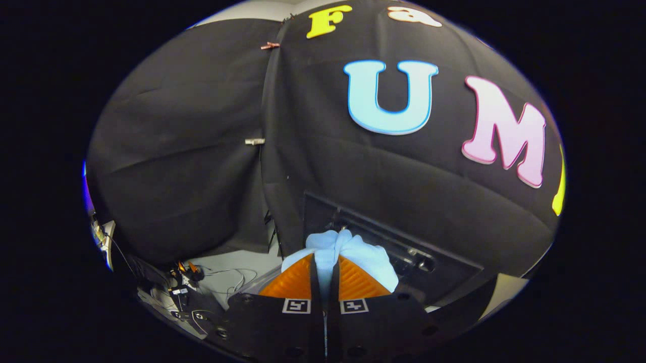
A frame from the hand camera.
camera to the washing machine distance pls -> Not in the image
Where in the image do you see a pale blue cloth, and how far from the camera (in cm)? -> [348, 252], 13.7 centimeters
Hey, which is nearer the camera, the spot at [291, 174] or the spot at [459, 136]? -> The spot at [459, 136]
